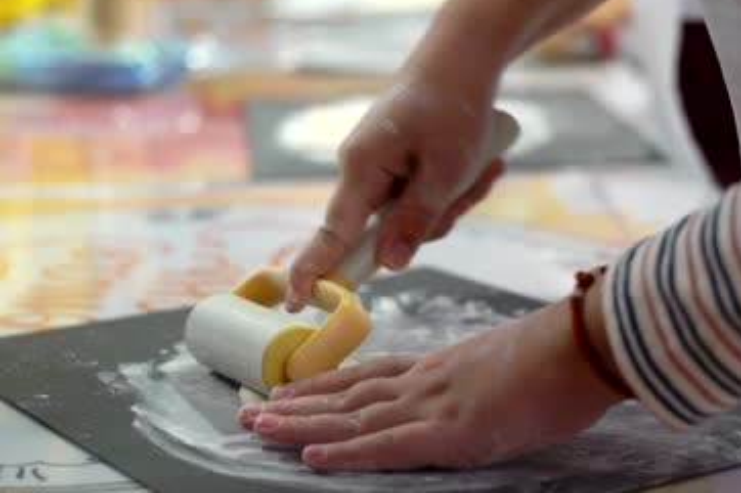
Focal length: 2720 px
the rolling pin at pixel (287,340) depth estimate: 1.16m
more remote of the surface at (109,356) and the surface at (203,258): the surface at (203,258)
the surface at (336,248) ↔ the rolling pin at pixel (287,340) distance: 0.07m
depth at the surface at (336,248): 1.22m
direct distance the surface at (203,258)–the surface at (109,356): 0.22m
lens-to-surface at (340,271) distance: 1.22m
